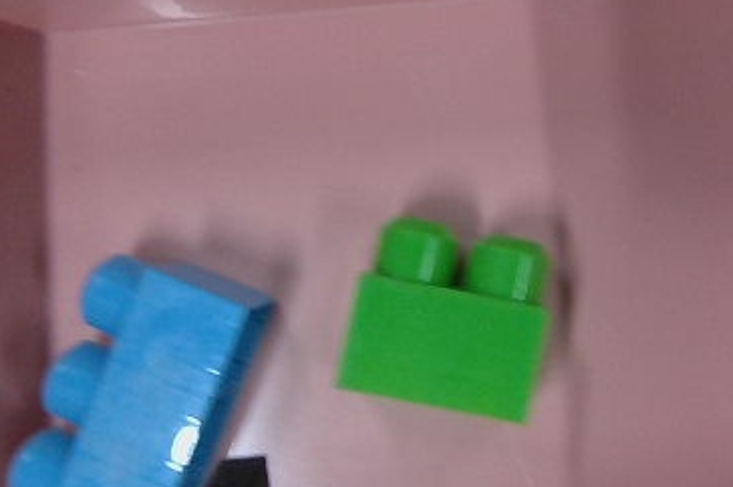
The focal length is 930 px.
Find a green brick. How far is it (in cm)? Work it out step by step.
Pixel: (444, 343)
Opposite edges: (356, 299), (546, 336)
Apparent span = √((546 - 356)² + (336 - 299)²) = 194 px
Real span ≈ 6.3 cm
Depth = focal length × real span / apparent span = 930 × 6.3 / 194 = 30.2 cm
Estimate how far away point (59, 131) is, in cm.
34.1
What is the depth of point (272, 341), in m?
0.336
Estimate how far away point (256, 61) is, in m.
0.341
